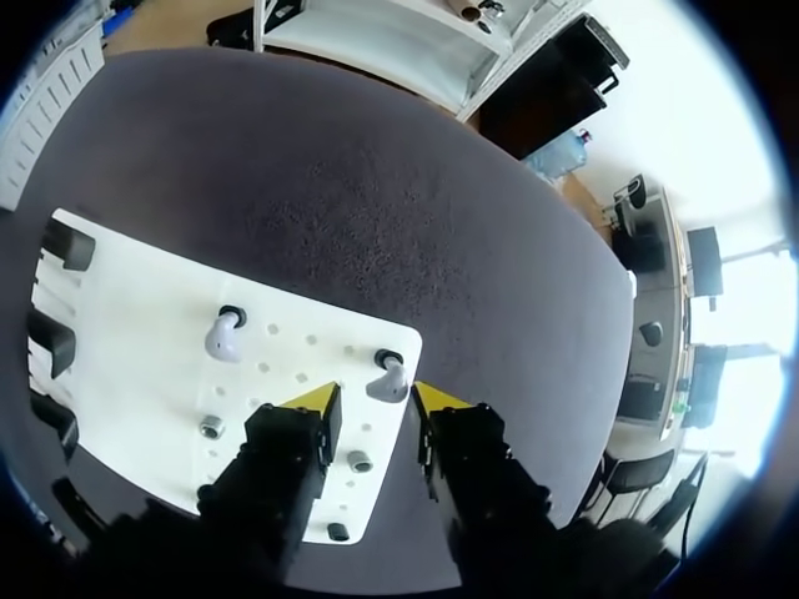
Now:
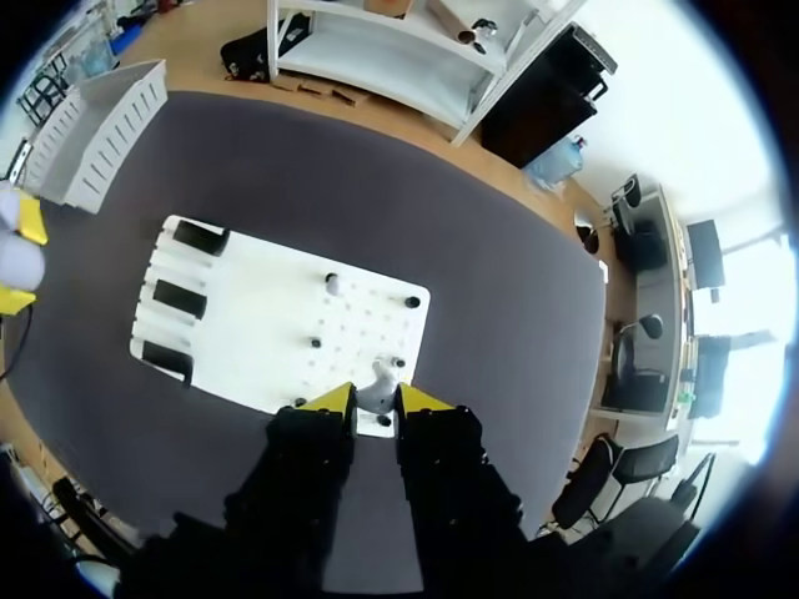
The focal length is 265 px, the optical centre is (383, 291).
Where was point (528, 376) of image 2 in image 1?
[550, 437]
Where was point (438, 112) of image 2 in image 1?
[435, 95]
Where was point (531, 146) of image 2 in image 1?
[532, 138]
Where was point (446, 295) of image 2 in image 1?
[446, 337]
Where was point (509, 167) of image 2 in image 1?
[508, 159]
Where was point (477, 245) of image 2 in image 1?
[498, 248]
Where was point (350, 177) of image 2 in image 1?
[287, 129]
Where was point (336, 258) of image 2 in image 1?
[243, 272]
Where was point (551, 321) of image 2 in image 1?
[583, 359]
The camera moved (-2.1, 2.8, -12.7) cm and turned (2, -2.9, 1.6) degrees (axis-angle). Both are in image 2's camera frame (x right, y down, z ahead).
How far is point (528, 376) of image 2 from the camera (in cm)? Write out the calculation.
In image 1: (550, 437)
Lens distortion: too large to triangulate
Depth ≈ 29.9 cm
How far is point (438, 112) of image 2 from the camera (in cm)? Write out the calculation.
In image 1: (435, 95)
Lens distortion: too large to triangulate
Depth ≈ 111.8 cm
